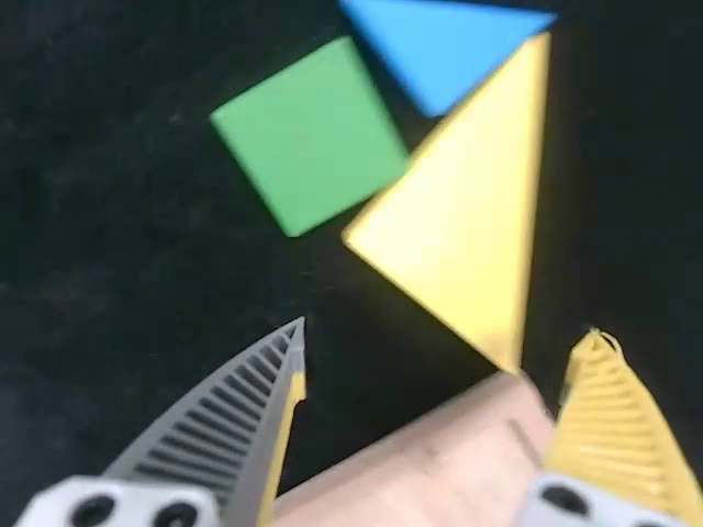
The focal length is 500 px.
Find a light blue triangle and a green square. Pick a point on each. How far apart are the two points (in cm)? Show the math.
Light blue triangle: at (438, 44), depth ~ 12.3 cm
Green square: at (310, 134), depth ~ 12.1 cm
Offset across the image ~ 3.9 cm
Depth offset = 12.3 - 12.1 = 0.2 cm
Distance = sqrt(offset across the image**2 + depth offset**2) = sqrt(3.9**2 + 0.2**2) = 3.9 cm
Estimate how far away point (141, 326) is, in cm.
14.1
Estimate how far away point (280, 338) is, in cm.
11.7
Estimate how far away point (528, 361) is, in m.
0.164
